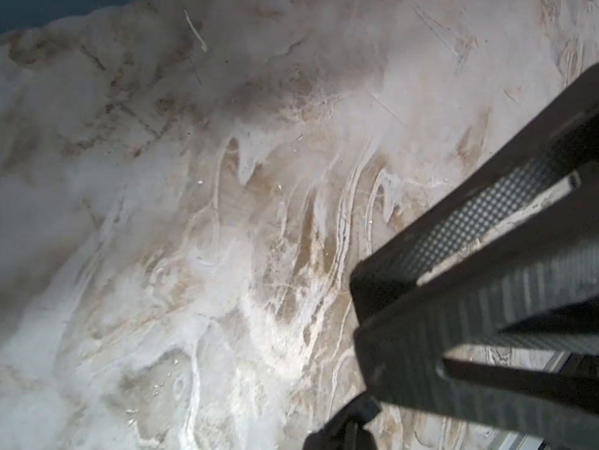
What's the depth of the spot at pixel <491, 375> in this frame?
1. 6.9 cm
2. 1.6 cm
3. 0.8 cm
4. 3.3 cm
1
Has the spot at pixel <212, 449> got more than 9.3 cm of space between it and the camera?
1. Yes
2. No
1
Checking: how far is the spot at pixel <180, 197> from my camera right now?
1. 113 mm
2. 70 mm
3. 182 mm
3
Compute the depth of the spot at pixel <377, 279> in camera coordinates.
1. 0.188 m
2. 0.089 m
2
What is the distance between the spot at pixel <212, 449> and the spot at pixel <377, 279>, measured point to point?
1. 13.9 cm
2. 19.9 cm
1
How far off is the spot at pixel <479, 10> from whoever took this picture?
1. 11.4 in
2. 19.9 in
1
